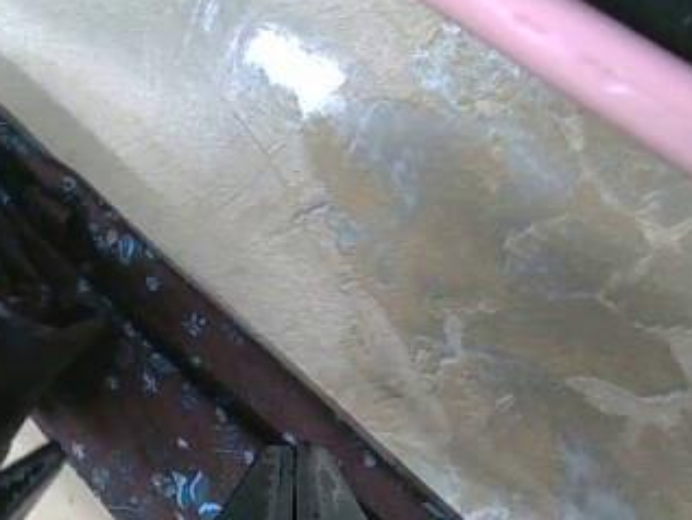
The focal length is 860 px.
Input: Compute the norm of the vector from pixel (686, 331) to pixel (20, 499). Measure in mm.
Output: About 123 mm, straight-line.
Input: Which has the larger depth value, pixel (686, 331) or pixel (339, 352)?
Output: Pixel (339, 352) is the more distant one.
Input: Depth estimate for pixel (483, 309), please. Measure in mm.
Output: Estimated at 160 mm.
